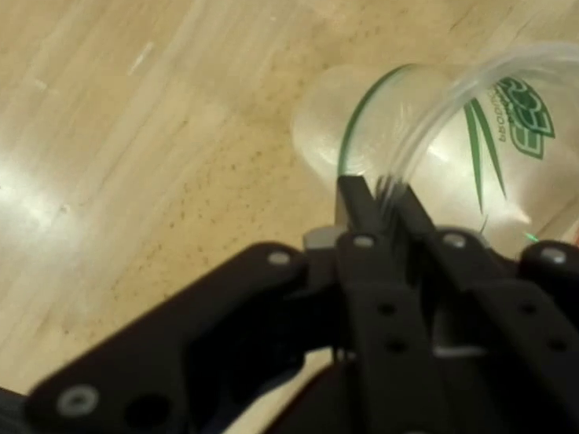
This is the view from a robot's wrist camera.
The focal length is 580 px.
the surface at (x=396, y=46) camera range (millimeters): 276
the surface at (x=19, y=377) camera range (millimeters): 302
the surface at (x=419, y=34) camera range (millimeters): 276
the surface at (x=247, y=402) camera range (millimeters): 116
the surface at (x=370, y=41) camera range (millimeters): 272
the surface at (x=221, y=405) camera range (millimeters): 109
